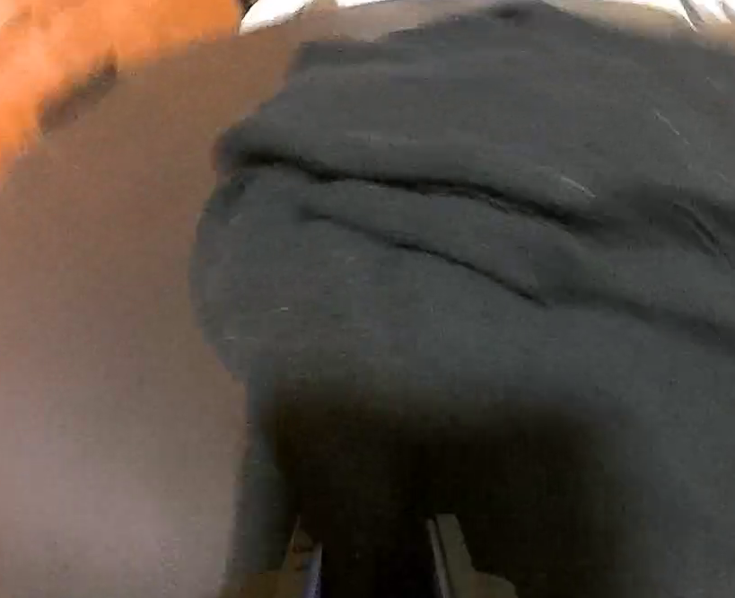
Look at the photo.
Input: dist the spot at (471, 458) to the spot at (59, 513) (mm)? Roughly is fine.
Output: 176 mm
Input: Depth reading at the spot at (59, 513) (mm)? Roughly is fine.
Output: 200 mm
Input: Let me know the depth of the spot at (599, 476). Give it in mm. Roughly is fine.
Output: 134 mm
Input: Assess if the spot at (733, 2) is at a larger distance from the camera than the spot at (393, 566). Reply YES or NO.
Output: YES
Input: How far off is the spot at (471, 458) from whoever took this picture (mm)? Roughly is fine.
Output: 150 mm
